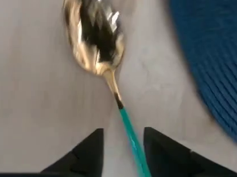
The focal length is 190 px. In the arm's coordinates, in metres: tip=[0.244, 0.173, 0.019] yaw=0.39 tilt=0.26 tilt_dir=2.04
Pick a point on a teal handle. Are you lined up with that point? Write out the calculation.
Teal handle: pixel (132, 136)
Going straight down, the gripper lands at: (120, 125)
Gap right in the picture ~ 0.009 m
Gap up in the picture ~ -0.008 m
Picture right, in the arm's axes = (cos(yaw), sin(yaw)) = (cos(0.39), sin(0.39)) = (0.925, 0.380)
Picture up, in the arm's axes = (-sin(yaw), cos(yaw)) = (-0.380, 0.925)
Move = gap right * picture right + gap up * picture up = 0.009 * (0.925, 0.380) + (-0.008) * (-0.380, 0.925) = (0.011, -0.004) m
New position = tip + move = (0.244, 0.173) + (0.011, -0.004) = (0.255, 0.169) m
Length of the move = sqrt(0.011**2 + (-0.004)**2) = 0.012 m
Lined up (within 0.02 m)? 0.012 < 0.02, so yes
